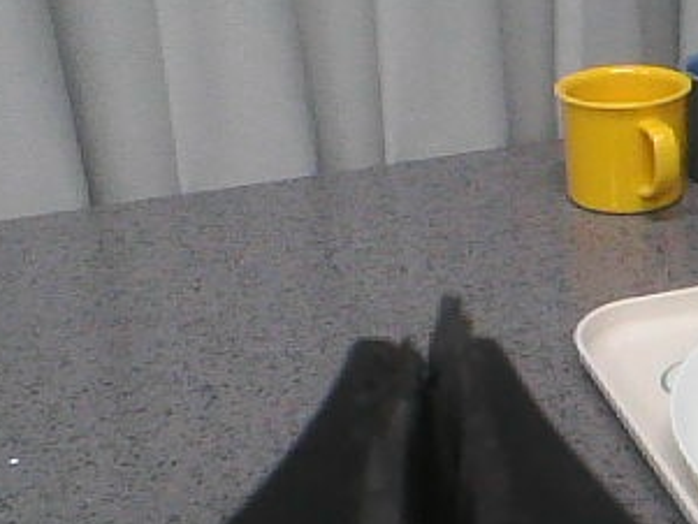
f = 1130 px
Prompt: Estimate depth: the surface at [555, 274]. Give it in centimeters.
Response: 58.9 centimetres from the camera.

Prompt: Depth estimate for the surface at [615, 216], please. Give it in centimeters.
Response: The surface at [615, 216] sits about 64.8 centimetres away.

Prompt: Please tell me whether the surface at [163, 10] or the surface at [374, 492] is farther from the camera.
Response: Probably the surface at [163, 10].

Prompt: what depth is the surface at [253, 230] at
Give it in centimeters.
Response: 68.6 centimetres, roughly.

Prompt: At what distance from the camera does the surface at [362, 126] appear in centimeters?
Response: Its depth is about 76.7 centimetres.

